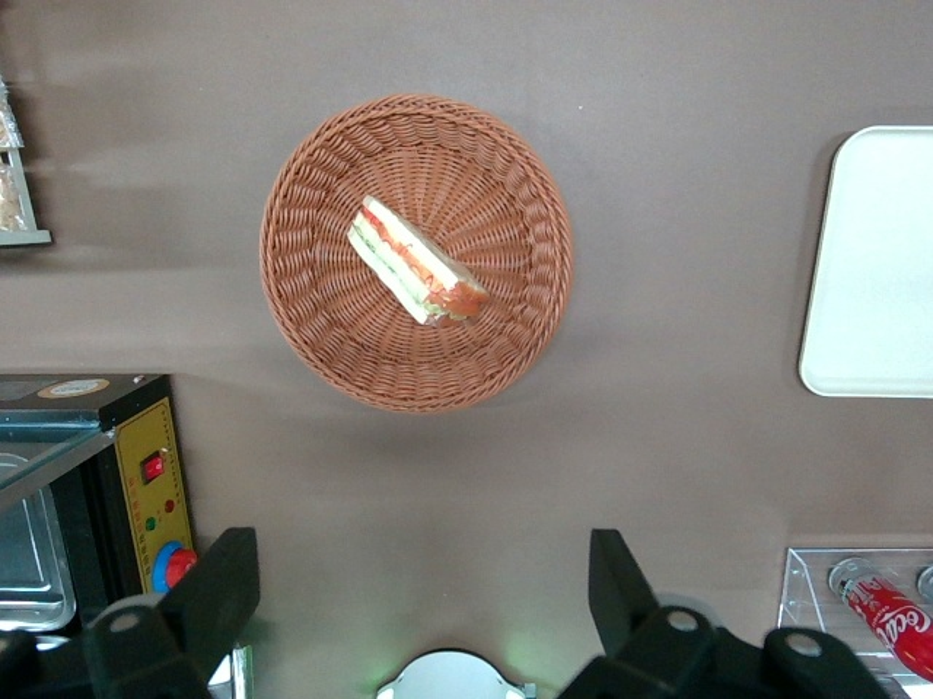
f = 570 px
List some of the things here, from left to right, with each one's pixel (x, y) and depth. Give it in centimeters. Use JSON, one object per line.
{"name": "black yellow toaster oven", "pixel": [94, 498], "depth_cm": 51.7}
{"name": "plastic wrapped food", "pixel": [433, 287], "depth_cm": 46.2}
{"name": "brown wicker basket", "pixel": [452, 169], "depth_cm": 54.2}
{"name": "white tray", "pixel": [869, 331], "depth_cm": 57.3}
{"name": "red soda bottle", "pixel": [900, 624], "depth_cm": 55.9}

